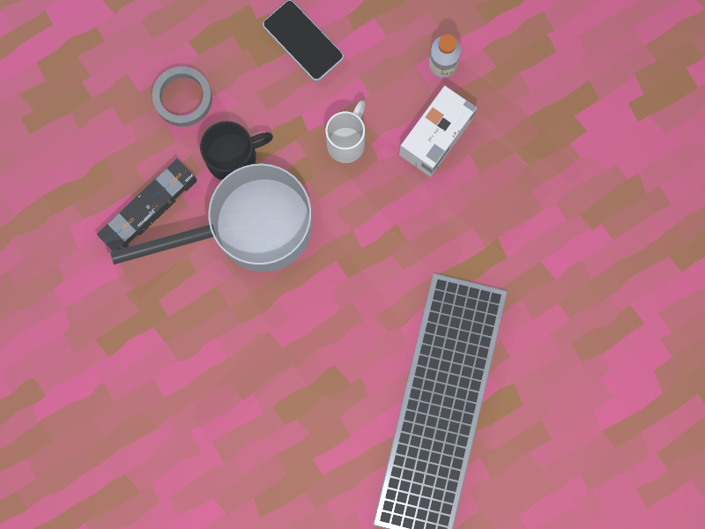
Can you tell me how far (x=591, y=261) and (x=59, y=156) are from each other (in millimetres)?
941

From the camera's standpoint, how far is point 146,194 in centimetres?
206.9

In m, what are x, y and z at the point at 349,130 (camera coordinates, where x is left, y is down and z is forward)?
(0.005, -0.235, 2.120)

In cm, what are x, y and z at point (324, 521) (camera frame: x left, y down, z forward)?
(4.6, 42.7, 201.9)

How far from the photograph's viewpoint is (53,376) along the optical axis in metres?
2.058

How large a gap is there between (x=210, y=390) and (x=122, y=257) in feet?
0.899

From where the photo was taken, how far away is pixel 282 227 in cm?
209.3

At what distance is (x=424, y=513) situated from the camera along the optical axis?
200.3 centimetres

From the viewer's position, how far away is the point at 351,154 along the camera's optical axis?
2.062 metres

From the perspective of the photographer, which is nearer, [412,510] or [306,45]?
[412,510]

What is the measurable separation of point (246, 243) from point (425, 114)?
37.7cm

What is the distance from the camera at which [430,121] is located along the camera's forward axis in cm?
205.4

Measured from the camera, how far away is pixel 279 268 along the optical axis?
81.85 inches

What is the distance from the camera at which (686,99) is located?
2130mm

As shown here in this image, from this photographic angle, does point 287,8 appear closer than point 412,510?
No

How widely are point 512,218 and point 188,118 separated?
1.926ft
